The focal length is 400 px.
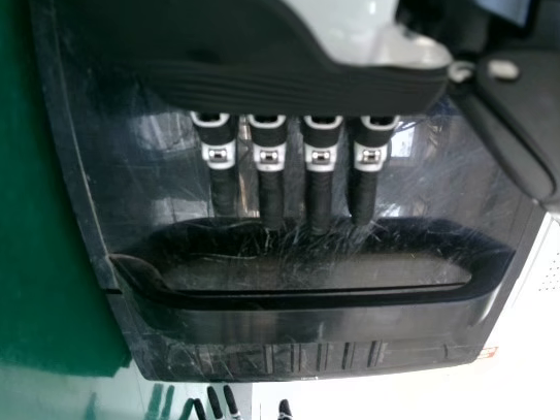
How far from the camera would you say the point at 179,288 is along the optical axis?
0.598 ft

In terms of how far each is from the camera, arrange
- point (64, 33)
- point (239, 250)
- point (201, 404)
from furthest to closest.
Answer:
point (201, 404)
point (239, 250)
point (64, 33)

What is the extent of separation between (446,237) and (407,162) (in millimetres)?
53

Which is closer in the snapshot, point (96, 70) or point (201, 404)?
point (96, 70)

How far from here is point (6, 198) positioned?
0.131m

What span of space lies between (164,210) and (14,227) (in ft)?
0.201

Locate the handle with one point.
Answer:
[317,297]

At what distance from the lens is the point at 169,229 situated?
0.166 metres

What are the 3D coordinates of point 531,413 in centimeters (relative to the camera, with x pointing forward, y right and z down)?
(101.3, 78.6, 64.9)

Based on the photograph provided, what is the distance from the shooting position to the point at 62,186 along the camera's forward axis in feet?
0.574

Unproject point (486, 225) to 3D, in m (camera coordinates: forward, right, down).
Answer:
(0.165, 0.092, 0.007)

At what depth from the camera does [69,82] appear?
13.1 cm

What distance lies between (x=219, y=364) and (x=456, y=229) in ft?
0.498

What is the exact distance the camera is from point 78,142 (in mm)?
145

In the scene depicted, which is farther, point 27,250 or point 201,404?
point 201,404

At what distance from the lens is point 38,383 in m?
0.142

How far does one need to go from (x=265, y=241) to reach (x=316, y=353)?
90 millimetres

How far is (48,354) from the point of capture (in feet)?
0.503
